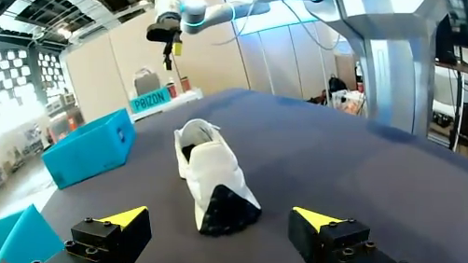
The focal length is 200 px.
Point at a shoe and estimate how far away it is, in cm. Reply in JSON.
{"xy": [209, 173], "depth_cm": 22.0}
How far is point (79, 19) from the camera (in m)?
3.99
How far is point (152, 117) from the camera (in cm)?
114.5
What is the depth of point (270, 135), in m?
0.48
